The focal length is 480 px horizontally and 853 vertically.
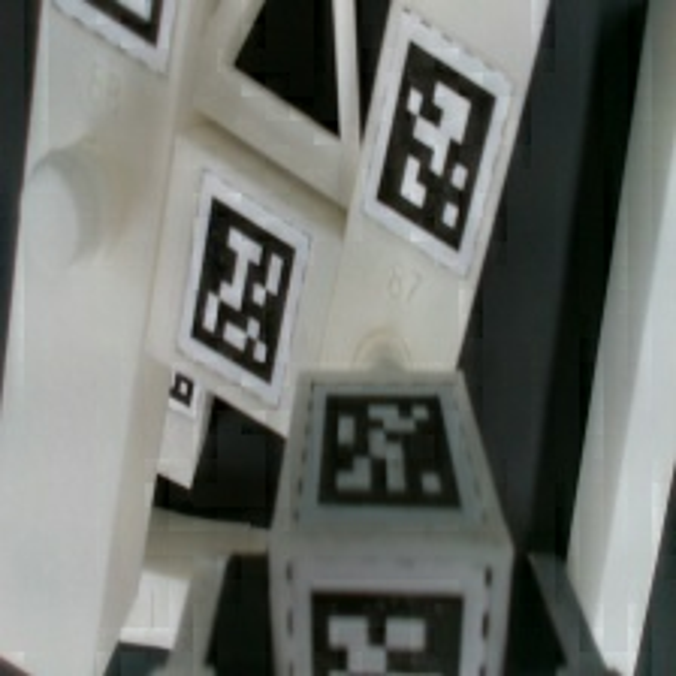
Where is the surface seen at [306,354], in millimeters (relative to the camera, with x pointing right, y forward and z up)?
(-9, 114, -3)

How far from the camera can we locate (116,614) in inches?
5.21

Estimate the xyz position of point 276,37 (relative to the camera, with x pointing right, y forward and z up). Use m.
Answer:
(-0.026, 0.187, 0.065)

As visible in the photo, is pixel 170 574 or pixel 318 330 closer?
pixel 318 330

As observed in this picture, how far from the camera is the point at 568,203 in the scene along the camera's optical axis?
0.639ft

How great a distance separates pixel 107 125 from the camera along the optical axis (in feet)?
0.35

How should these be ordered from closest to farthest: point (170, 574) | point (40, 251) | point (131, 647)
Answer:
point (40, 251), point (170, 574), point (131, 647)

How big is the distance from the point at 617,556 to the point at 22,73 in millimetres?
262

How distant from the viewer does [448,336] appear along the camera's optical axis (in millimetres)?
111

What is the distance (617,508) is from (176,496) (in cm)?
18.4

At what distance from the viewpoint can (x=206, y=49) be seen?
11.2 centimetres

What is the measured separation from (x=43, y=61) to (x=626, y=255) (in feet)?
0.65

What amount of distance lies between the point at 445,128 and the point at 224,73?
52 mm

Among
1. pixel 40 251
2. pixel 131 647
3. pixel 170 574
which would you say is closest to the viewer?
pixel 40 251

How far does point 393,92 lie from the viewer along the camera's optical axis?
104mm

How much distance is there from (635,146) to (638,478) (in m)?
0.07

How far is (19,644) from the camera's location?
0.12 meters

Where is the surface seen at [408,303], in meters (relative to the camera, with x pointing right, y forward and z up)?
(0.015, 0.111, 0.004)

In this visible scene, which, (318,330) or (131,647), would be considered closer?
(318,330)

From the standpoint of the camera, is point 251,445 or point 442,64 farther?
point 251,445

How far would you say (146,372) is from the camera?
12.0 centimetres

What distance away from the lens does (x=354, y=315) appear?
111mm

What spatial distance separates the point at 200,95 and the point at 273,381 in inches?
1.65
